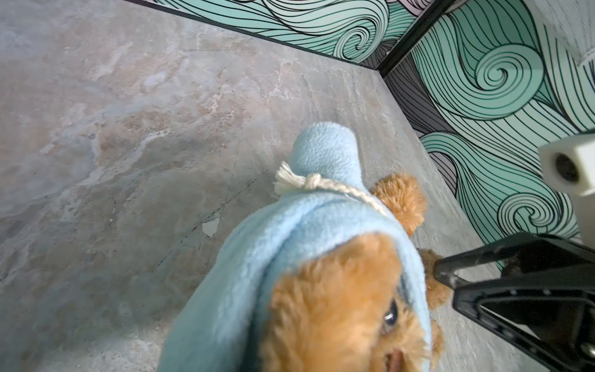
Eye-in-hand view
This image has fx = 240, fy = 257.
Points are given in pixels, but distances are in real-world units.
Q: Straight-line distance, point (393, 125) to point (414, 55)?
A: 254 mm
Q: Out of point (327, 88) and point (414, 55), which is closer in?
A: point (327, 88)
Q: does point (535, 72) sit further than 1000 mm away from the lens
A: no
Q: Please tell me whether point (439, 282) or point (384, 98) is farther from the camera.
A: point (384, 98)
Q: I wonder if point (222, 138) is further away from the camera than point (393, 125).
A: no
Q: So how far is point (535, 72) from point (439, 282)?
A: 568 mm
